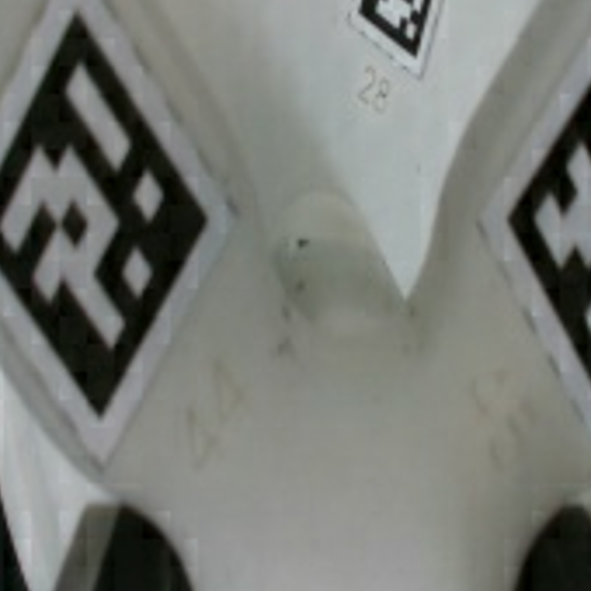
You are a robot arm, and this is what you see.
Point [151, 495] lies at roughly 70 millimetres from the camera.
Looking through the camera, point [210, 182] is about 63 millimetres away.
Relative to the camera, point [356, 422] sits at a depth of 69 millimetres.
